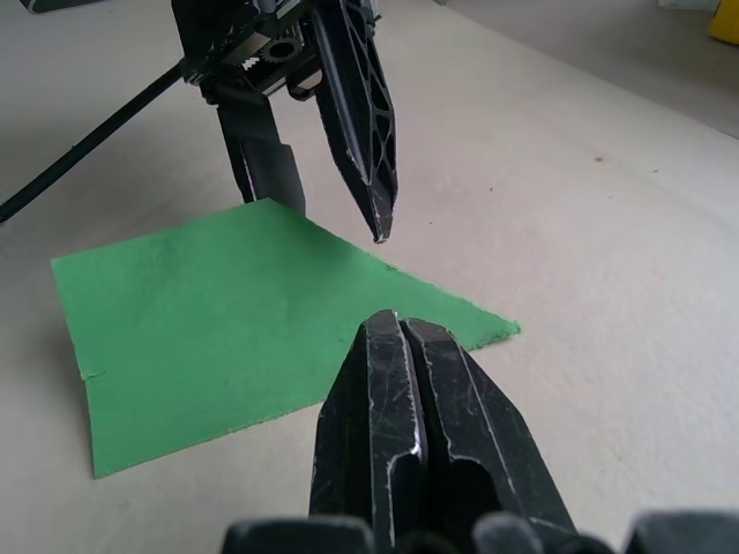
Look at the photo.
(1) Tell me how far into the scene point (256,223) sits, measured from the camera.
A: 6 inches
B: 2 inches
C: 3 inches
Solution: A
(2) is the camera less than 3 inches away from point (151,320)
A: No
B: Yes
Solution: A
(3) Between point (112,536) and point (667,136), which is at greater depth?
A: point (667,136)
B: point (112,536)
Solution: A
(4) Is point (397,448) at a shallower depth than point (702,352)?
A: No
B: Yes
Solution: B
